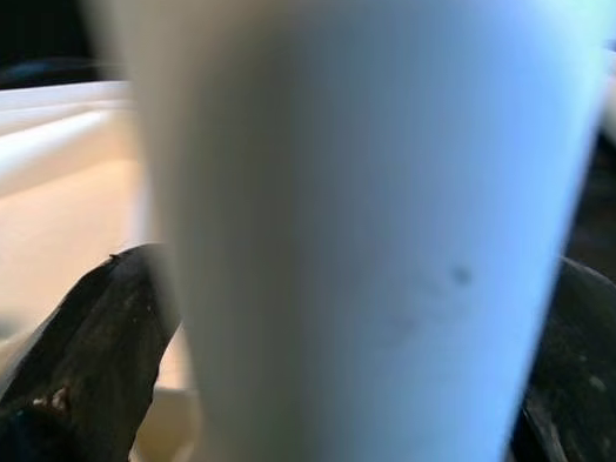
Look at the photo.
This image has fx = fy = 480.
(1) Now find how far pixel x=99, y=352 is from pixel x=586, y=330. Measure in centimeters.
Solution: 6.3 cm.
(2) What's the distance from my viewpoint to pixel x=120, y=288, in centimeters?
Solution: 6.9 cm.
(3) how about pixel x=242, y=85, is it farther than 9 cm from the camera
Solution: No.
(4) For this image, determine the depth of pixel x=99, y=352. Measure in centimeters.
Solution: 6.4 cm.
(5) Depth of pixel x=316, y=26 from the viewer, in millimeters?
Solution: 44 mm.
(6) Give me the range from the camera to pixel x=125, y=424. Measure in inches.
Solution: 2.7 in.
